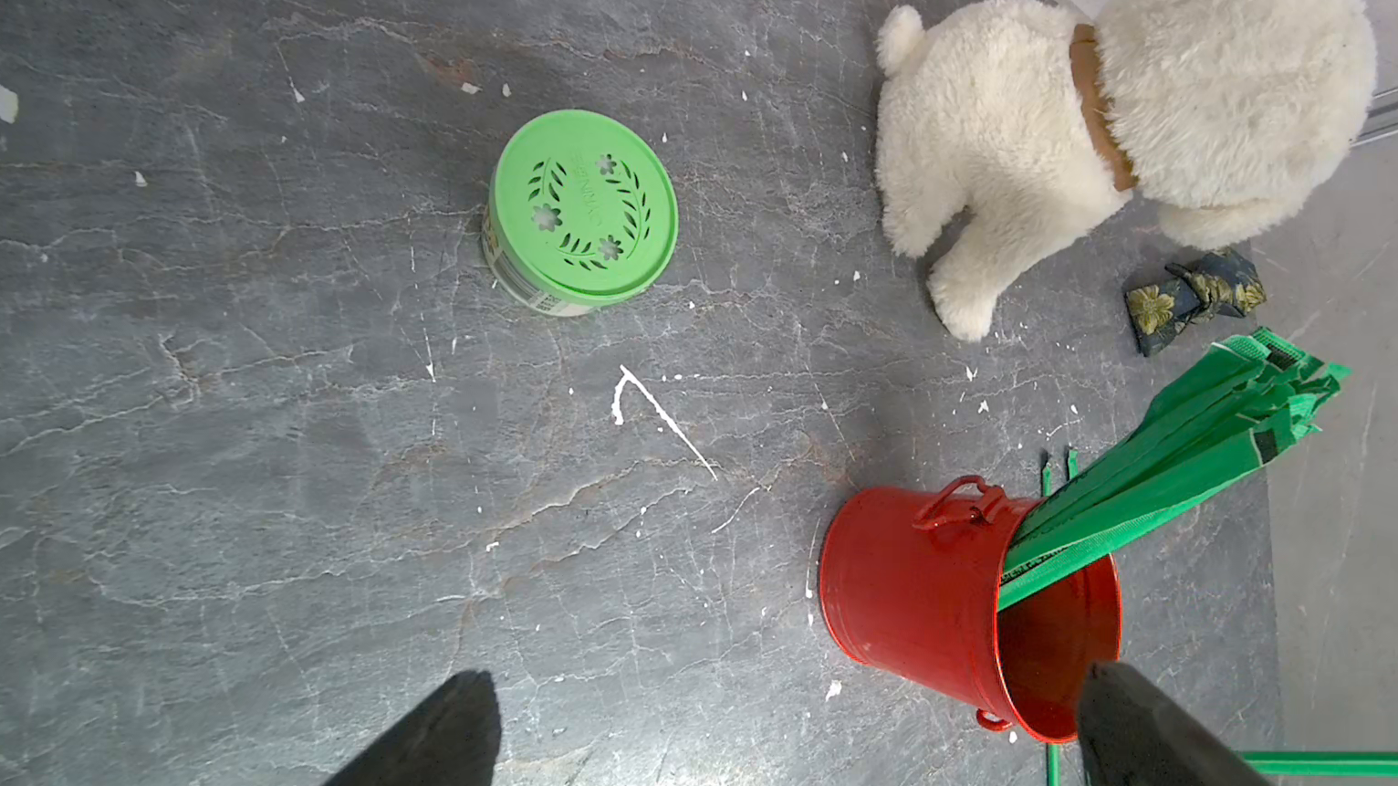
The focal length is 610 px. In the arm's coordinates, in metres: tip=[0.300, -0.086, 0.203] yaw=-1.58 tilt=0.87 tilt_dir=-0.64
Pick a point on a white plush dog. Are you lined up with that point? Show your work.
White plush dog: pixel (1227, 73)
Spot straight below the gripper: (526, 579)
Gap right in the picture ~ 0.231 m
Gap up in the picture ~ 0.196 m
Picture right, in the arm's axes = (cos(yaw), sin(yaw)) = (cos(-1.58), sin(-1.58)) = (-0.009, -1.000)
Picture up, in the arm's axes = (-sin(yaw), cos(yaw)) = (1.000, -0.009)
Move = gap right * picture right + gap up * picture up = 0.231 * (-0.009, -1.000) + 0.196 * (1.000, -0.009) = (0.194, -0.233) m
Target = tip + move = (0.300, -0.086) + (0.194, -0.233) = (0.494, -0.319) m
Distance to move = sqrt(0.194**2 + (-0.233)**2) = 0.303 m
Lined up (within 0.02 m)? 0.303 >= 0.02, so no
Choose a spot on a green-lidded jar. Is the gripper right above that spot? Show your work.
Green-lidded jar: pixel (583, 202)
Spot straight below the gripper: (526, 579)
Gap right in the picture ~ -0.002 m
Gap up in the picture ~ 0.129 m
Picture right, in the arm's axes = (cos(yaw), sin(yaw)) = (cos(-1.58), sin(-1.58)) = (-0.009, -1.000)
Picture up, in the arm's axes = (-sin(yaw), cos(yaw)) = (1.000, -0.009)
Move = gap right * picture right + gap up * picture up = -0.002 * (-0.009, -1.000) + 0.129 * (1.000, -0.009) = (0.129, 0.001) m
Target = tip + move = (0.300, -0.086) + (0.129, 0.001) = (0.429, -0.085) m
Distance to move = sqrt(0.129**2 + 0.001**2) = 0.129 m
Lined up (within 0.02 m)? 0.129 >= 0.02, so no
